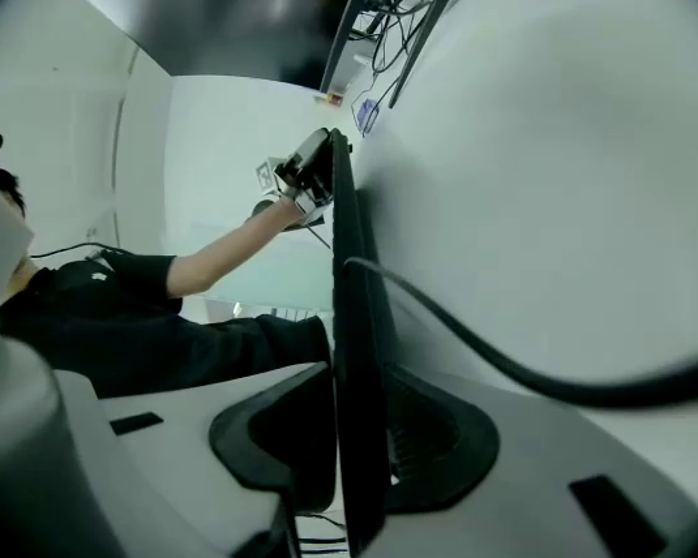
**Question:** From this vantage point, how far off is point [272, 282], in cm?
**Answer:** 263 cm

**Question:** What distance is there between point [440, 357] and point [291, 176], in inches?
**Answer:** 14 in

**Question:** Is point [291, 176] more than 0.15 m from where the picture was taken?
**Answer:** yes

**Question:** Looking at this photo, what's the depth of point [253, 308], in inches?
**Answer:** 106 in

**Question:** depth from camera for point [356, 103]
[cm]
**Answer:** 49 cm

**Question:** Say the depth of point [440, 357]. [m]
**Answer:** 0.12 m

